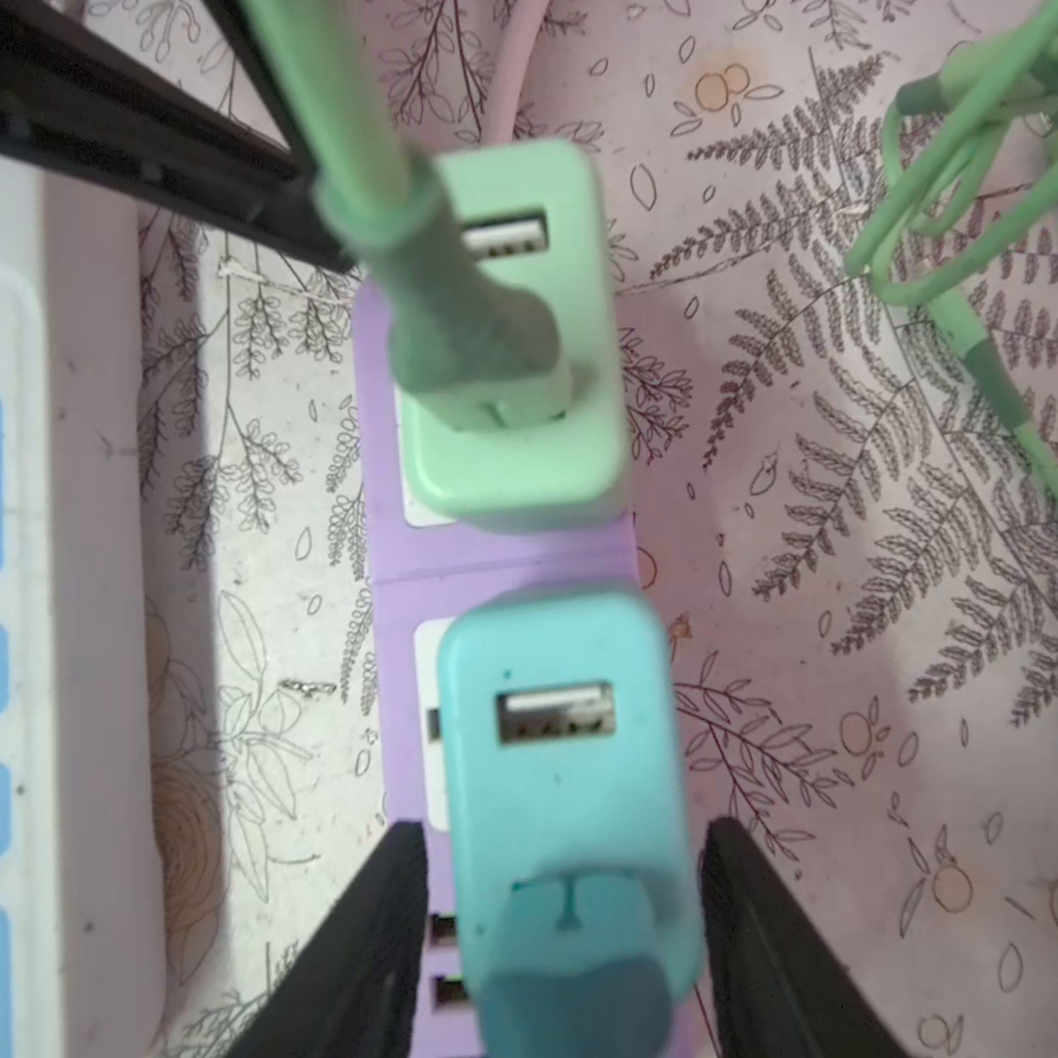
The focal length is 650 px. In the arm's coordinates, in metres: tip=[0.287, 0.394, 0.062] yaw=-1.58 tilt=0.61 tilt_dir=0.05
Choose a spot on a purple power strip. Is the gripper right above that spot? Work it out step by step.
Purple power strip: at (441, 571)
Where the gripper would land: (555, 862)
Gap right in the image: about -0.021 m
Gap up in the image: about 0.040 m
Image right, in the arm's axes = (cos(yaw), sin(yaw)) = (cos(-1.58), sin(-1.58)) = (-0.009, -1.000)
Image up, in the arm's axes = (-sin(yaw), cos(yaw)) = (1.000, -0.009)
Move = gap right * image right + gap up * image up = -0.021 * (-0.009, -1.000) + 0.040 * (1.000, -0.009) = (0.040, 0.021) m
New position = tip + move = (0.287, 0.394) + (0.040, 0.021) = (0.327, 0.415) m
Length of the move = sqrt(0.040^2 + 0.021^2) = 0.045 m
Lined up (within 0.02 m)? 0.045 >= 0.02, so no
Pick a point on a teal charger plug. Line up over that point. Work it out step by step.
Teal charger plug: at (558, 716)
Where the gripper would land: (555, 862)
Gap right in the image: about 0.001 m
Gap up in the image: about 0.024 m
Image right, in the arm's axes = (cos(yaw), sin(yaw)) = (cos(-1.58), sin(-1.58)) = (-0.009, -1.000)
Image up, in the arm's axes = (-sin(yaw), cos(yaw)) = (1.000, -0.009)
Move = gap right * image right + gap up * image up = 0.001 * (-0.009, -1.000) + 0.024 * (1.000, -0.009) = (0.024, -0.001) m
New position = tip + move = (0.287, 0.394) + (0.024, -0.001) = (0.311, 0.393) m
Length of the move = sqrt(0.024^2 + (-0.001)^2) = 0.024 m
Lined up to begin with (within 0.02 m)? 0.024 >= 0.02, so no
